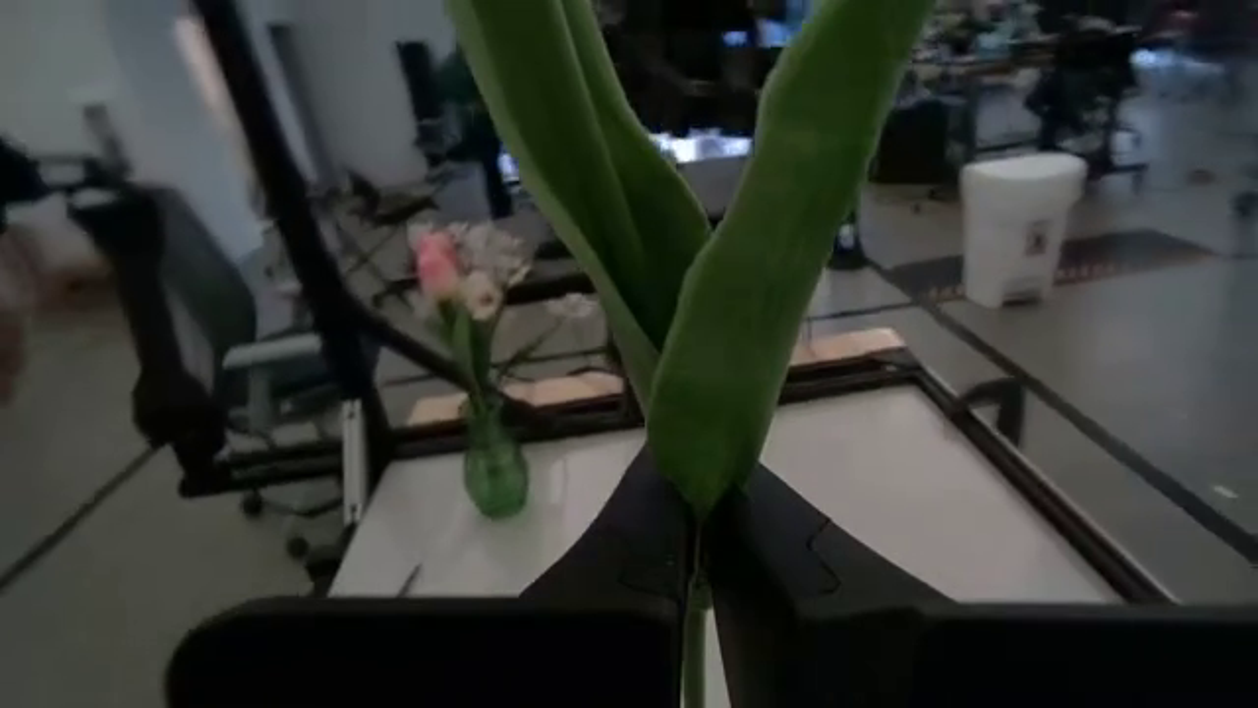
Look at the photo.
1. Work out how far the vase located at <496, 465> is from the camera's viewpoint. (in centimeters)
About 69.8 cm.
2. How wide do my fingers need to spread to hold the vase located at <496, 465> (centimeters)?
About 6.6 cm.
